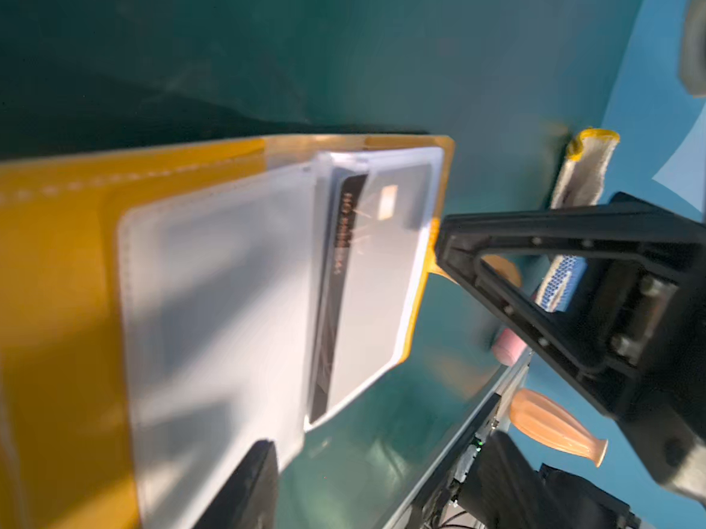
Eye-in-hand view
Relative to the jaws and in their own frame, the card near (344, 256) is 0.9 cm left, 2.2 cm up and 5.0 cm forward.
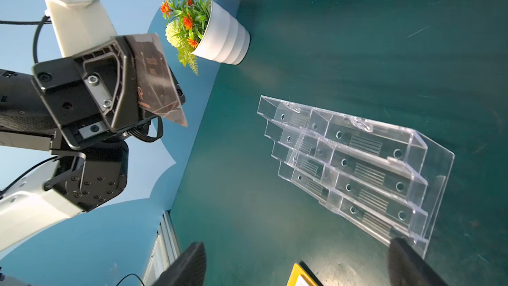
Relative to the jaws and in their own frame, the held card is 9.2 cm left, 3.8 cm up and 9.4 cm forward.
